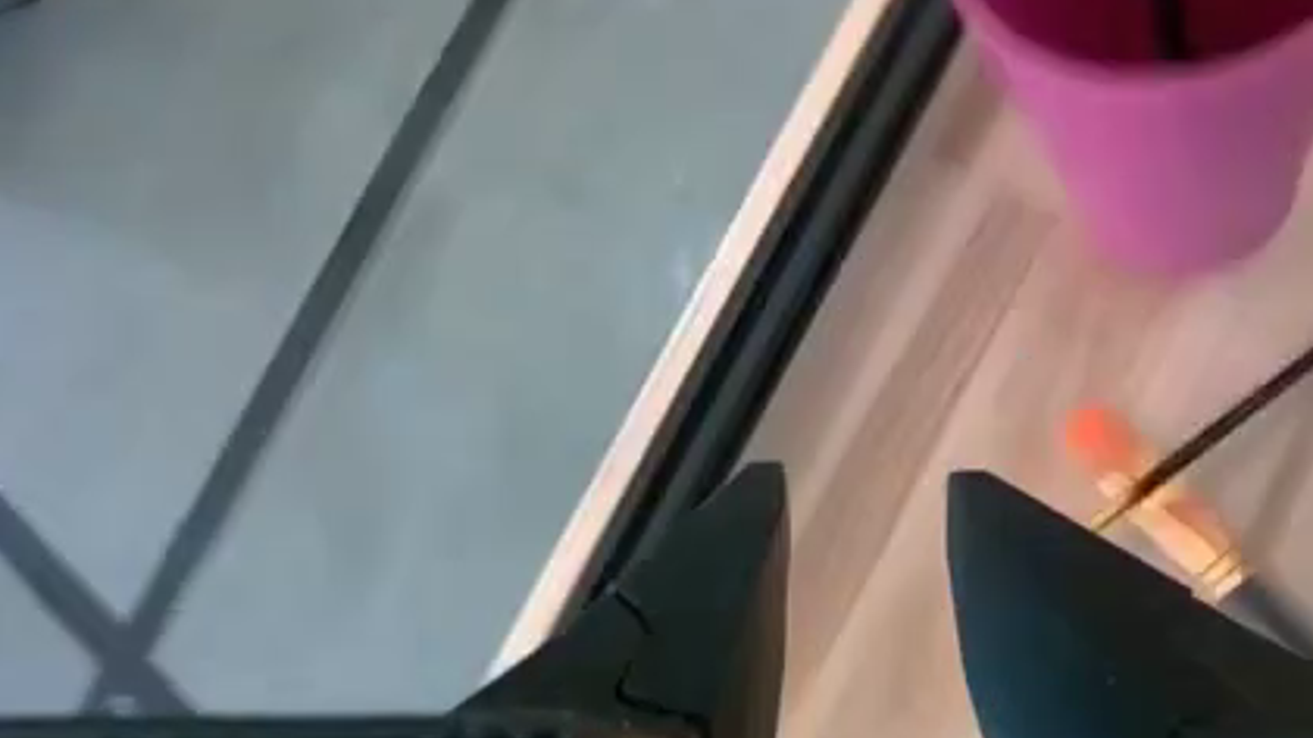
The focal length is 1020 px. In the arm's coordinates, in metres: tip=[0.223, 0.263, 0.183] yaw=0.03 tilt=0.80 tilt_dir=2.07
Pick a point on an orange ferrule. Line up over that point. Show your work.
Orange ferrule: at (1148, 514)
Spot straight below the gripper: (1110, 615)
Offset right in the picture ≈ 0.013 m
Offset up in the picture ≈ 0.025 m
Picture right, in the arm's axes = (cos(yaw), sin(yaw)) = (cos(0.03), sin(0.03)) = (1.000, 0.030)
Picture up, in the arm's axes = (-sin(yaw), cos(yaw)) = (-0.030, 1.000)
Move = offset right × picture right + offset up × picture up = 0.013 × (1.000, 0.030) + 0.025 × (-0.030, 1.000) = (0.012, 0.025) m
Target = tip + move = (0.223, 0.263) + (0.012, 0.025) = (0.235, 0.288) m
Distance to move = √(0.012² + 0.025²) = 0.028 m
Lined up already (within 0.02 m)? 0.028 ≥ 0.02, so no
